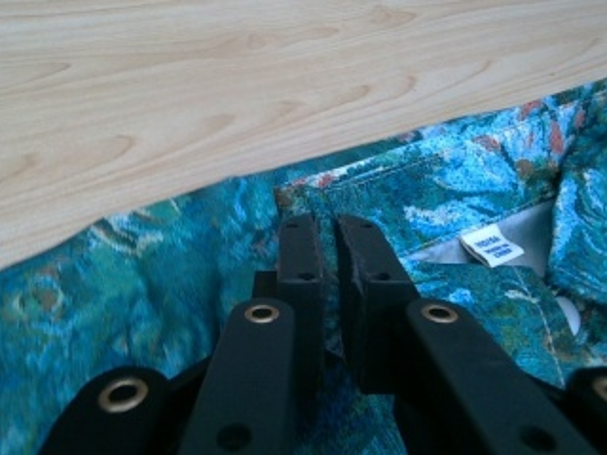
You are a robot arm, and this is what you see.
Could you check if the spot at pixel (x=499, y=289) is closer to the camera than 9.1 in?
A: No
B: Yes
B: Yes
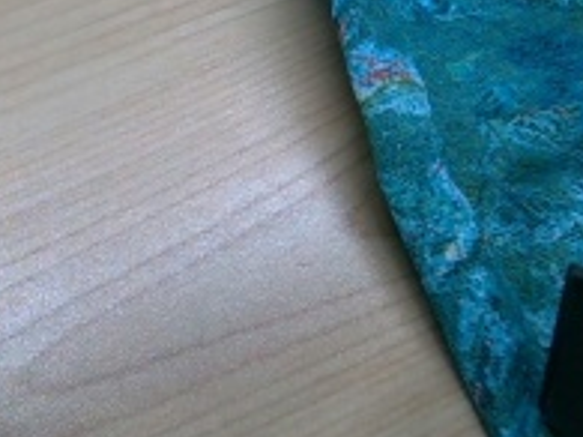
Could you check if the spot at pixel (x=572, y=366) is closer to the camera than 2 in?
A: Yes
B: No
B: No
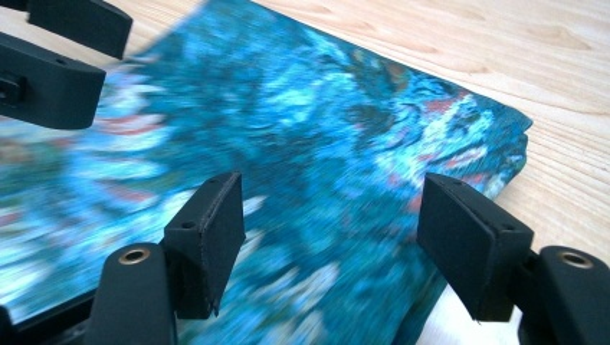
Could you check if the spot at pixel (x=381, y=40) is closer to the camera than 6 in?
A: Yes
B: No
B: No
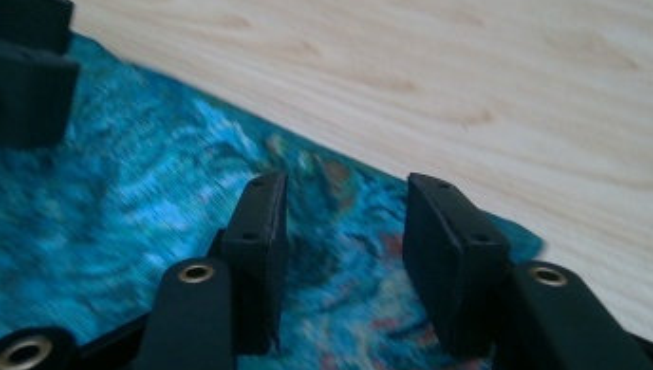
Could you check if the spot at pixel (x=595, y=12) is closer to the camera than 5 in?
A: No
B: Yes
A: No
